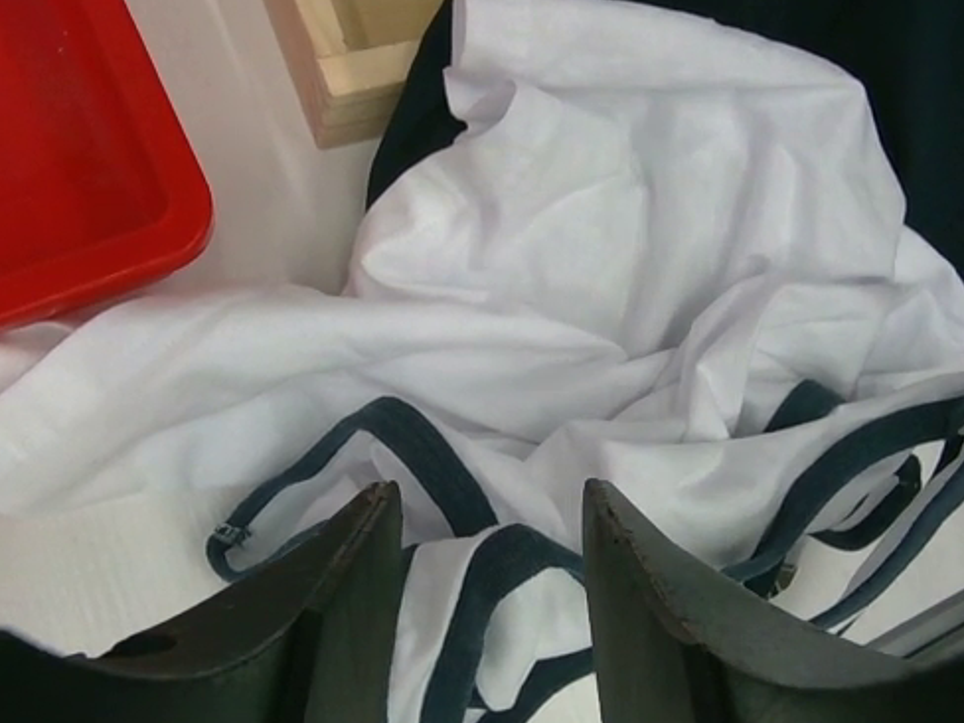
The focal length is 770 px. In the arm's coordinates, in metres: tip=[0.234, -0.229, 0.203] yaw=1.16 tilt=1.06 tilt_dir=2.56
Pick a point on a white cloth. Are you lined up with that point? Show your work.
White cloth: pixel (656, 241)
Spot straight below the gripper: (361, 518)
Offset right in the picture ≈ 0.105 m
Offset up in the picture ≈ 0.109 m
Picture right, in the arm's axes = (cos(yaw), sin(yaw)) = (cos(1.16), sin(1.16)) = (0.399, 0.917)
Picture up, in the arm's axes = (-sin(yaw), cos(yaw)) = (-0.917, 0.399)
Move = offset right × picture right + offset up × picture up = 0.105 × (0.399, 0.917) + 0.109 × (-0.917, 0.399) = (-0.058, 0.140) m
Target = tip + move = (0.234, -0.229) + (-0.058, 0.140) = (0.176, -0.089) m
Length of the move = √((-0.058)² + 0.140²) = 0.152 m
Lined up (within 0.02 m)? 0.152 ≥ 0.02, so no
